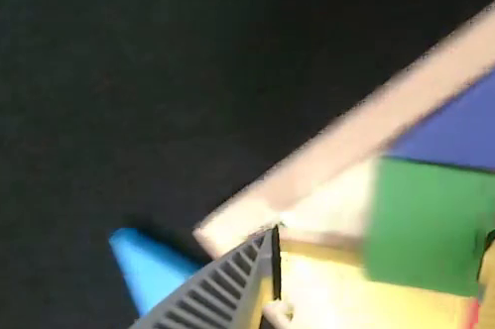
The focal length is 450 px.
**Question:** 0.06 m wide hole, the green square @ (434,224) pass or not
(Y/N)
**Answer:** Y

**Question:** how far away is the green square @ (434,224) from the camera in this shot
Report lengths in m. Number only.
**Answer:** 0.131

